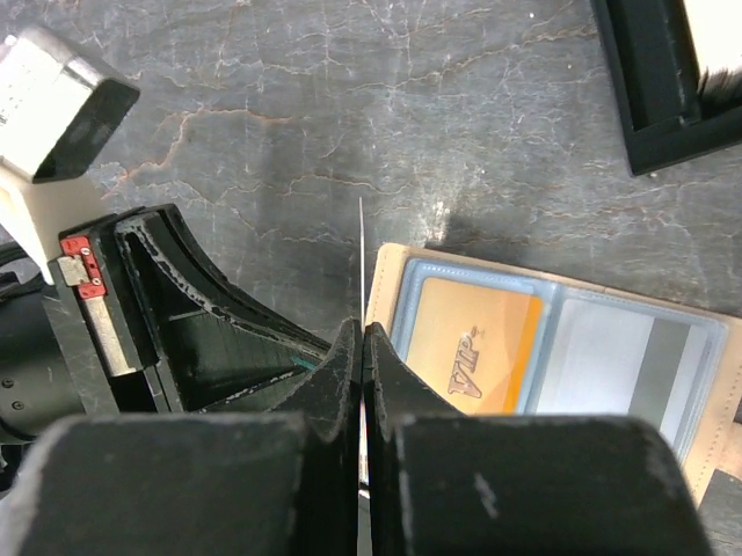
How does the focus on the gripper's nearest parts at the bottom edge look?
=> Soft and slightly blurry
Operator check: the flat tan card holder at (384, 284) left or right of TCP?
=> right
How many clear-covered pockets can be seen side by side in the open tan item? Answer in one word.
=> Two
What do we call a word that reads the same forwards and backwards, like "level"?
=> A word that reads the same in both directions is called a palindrome.
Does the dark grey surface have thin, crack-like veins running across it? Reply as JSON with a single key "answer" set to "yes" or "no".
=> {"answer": "yes"}
